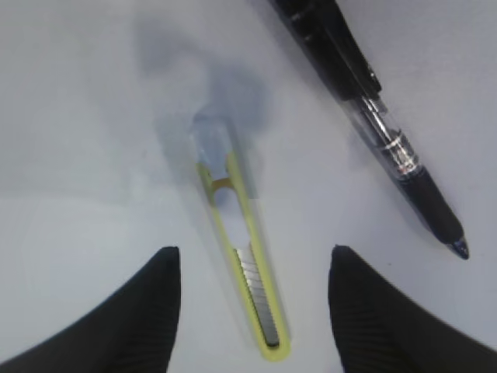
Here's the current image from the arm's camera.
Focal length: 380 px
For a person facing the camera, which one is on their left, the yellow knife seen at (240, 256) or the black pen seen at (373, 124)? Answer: the black pen
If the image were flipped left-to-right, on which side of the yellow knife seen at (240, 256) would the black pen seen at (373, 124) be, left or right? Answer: left
